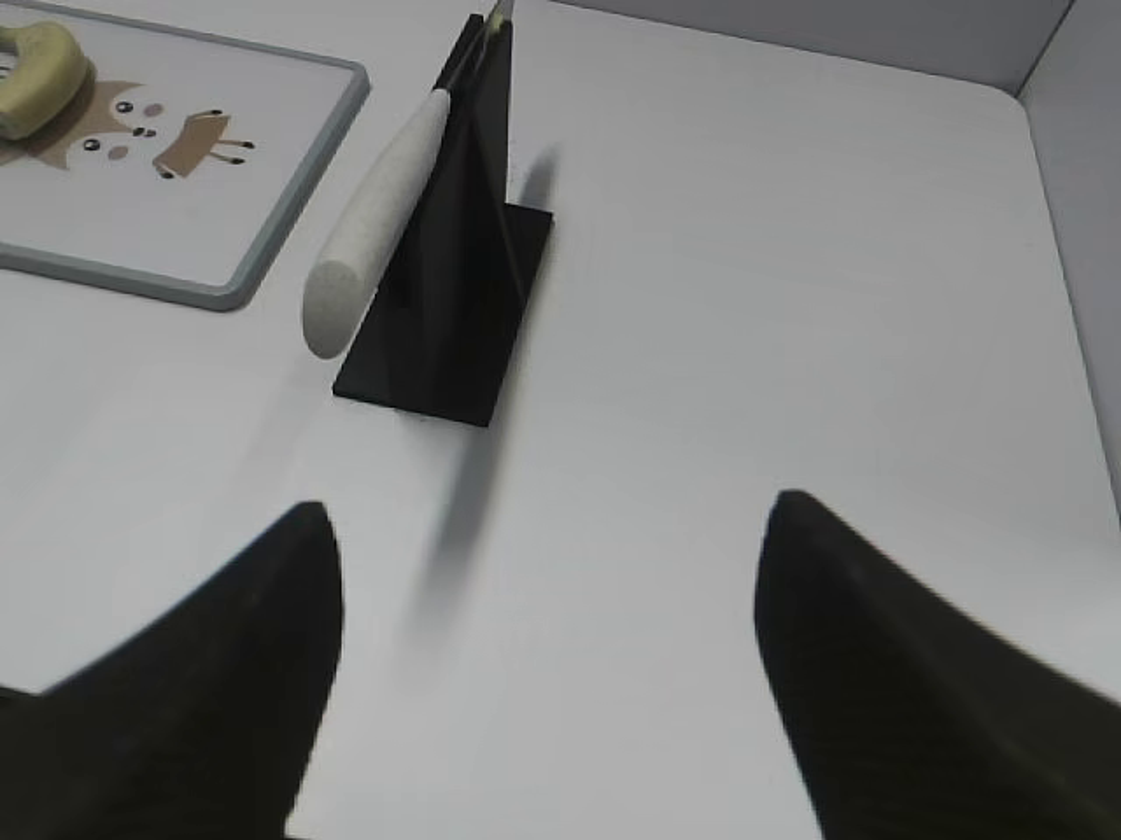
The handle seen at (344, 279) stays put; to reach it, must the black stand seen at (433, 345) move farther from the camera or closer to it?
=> closer
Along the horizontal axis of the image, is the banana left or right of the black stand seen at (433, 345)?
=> left
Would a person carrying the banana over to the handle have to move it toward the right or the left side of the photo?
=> right
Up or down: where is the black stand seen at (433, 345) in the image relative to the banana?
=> down
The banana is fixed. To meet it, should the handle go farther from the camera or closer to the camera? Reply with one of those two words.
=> farther
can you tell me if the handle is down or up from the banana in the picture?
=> down
